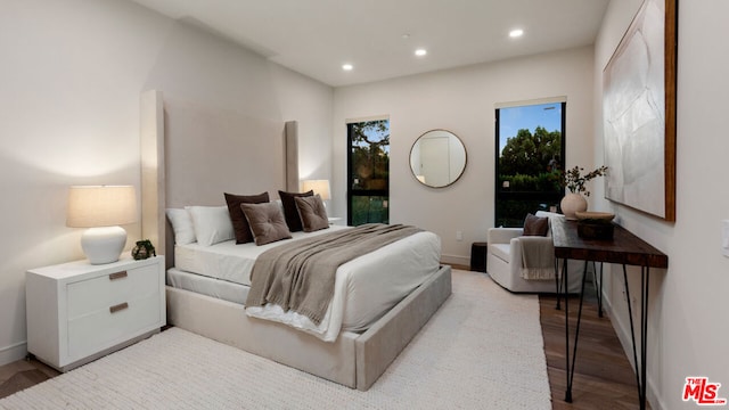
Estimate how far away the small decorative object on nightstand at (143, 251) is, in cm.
280.7
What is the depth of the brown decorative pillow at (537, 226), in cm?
397.9
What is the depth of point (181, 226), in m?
3.225
